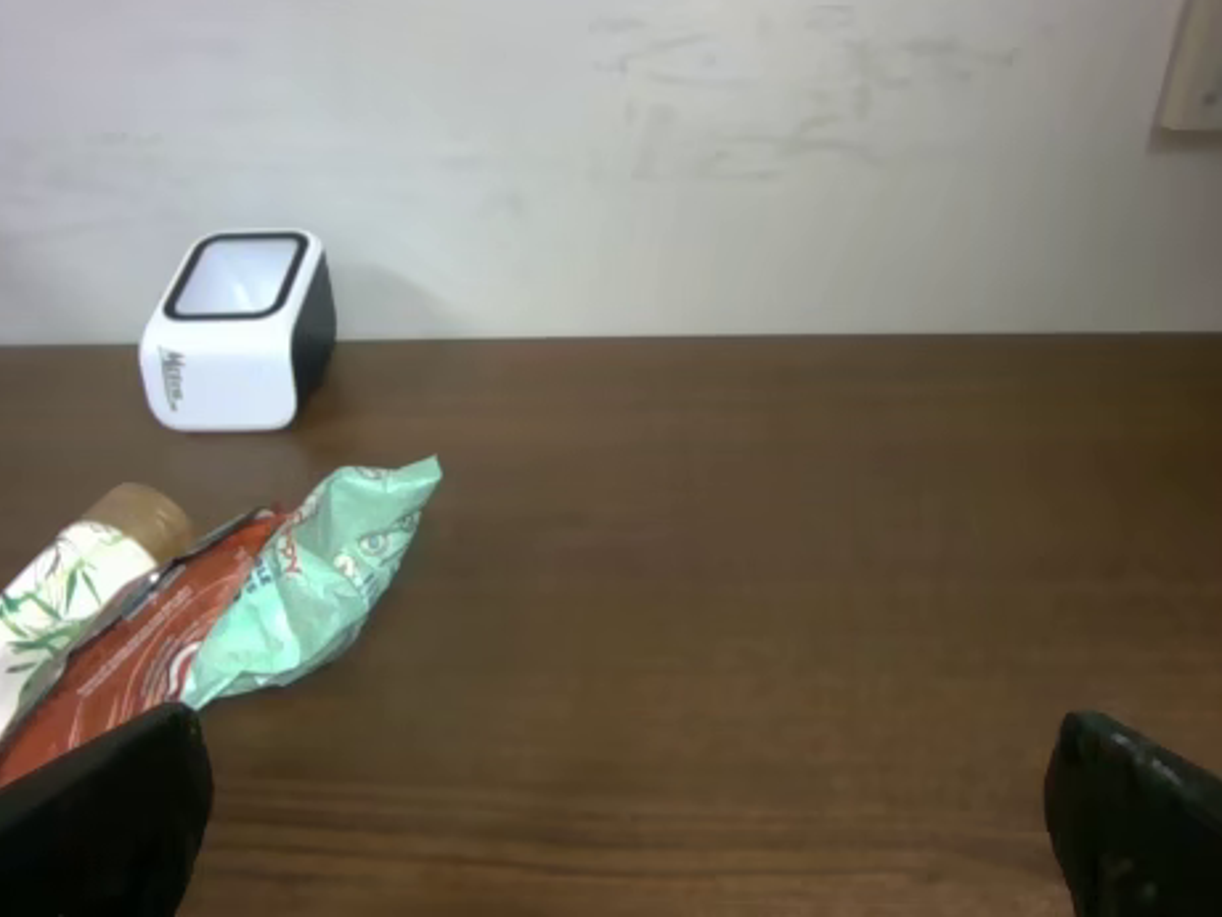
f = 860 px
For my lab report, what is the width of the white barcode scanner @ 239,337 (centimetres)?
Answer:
The white barcode scanner @ 239,337: about 11.4 centimetres.
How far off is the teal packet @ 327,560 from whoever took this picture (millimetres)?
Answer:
It's about 328 millimetres away.
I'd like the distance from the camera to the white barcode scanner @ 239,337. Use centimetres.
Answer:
Approximately 49.5 centimetres.
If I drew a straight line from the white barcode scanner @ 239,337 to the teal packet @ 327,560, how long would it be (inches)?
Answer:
8.9 inches
